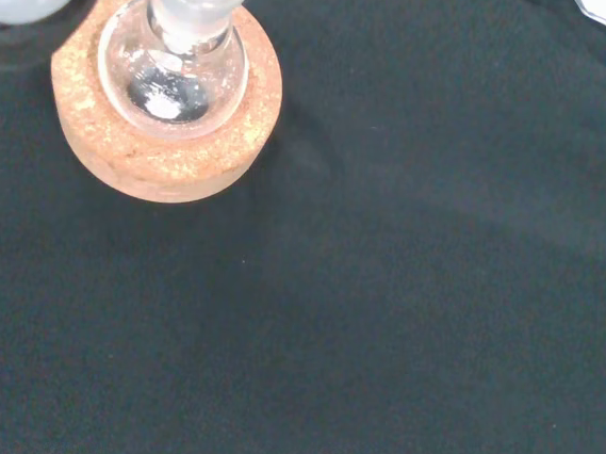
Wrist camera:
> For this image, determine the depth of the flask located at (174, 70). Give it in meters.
Around 0.208 meters
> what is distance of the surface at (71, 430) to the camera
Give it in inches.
Around 8.7 inches
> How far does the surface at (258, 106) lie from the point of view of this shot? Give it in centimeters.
Around 23.5 centimeters
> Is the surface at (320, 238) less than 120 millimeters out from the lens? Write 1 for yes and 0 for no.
0
